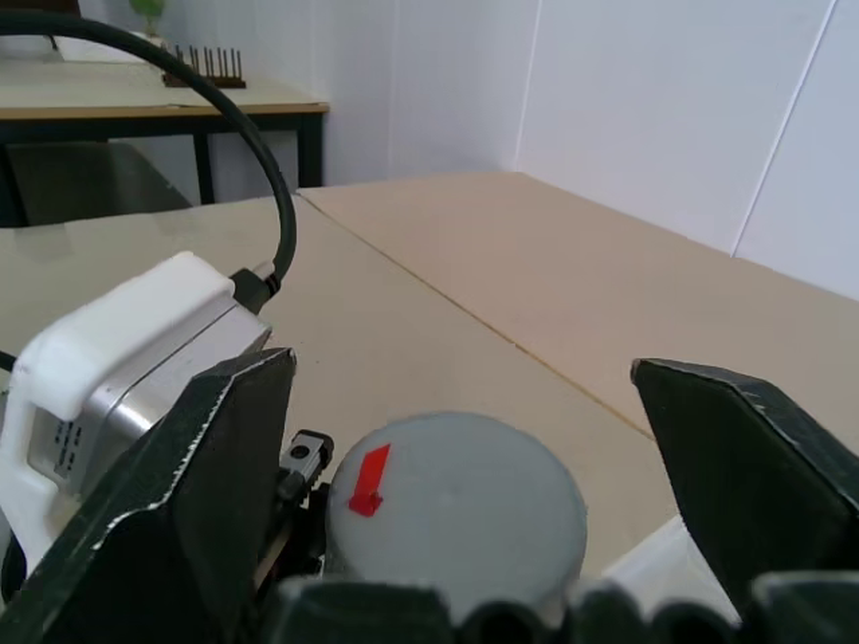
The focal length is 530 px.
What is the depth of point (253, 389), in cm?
8.0
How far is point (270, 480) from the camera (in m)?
0.09
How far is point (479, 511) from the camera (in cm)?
9.4
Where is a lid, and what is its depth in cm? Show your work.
Pixel: (457, 505)
Edge pixels: (336, 473), (584, 557)
Size in the image = √((584 - 336)² + (557 - 473)²) = 262 px
Actual size ≈ 4.7 cm
Distance from the camera = focal length · actual size / size in the image = 530 · 4.7 / 262 = 9.5 cm
